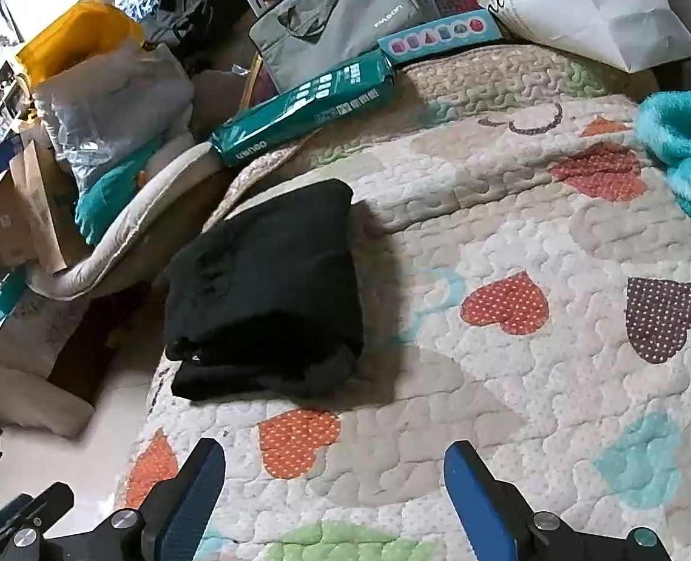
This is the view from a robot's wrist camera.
In this image, the green box at pixel (x=309, y=104) is behind the point at (x=584, y=462) by roughly 15 inches.
In the real scene, the green box at pixel (x=309, y=104) and the quilt at pixel (x=480, y=392) are separated by 19 inches, point to point.
Of the two, the quilt at pixel (x=480, y=392) and the point at (x=377, y=543), the one nearest the camera is the point at (x=377, y=543).
Seen from the camera, the point at (x=441, y=251) lies at a depth of 12 inches.
The point at (x=565, y=331) appears at a camera distance of 8 inches.
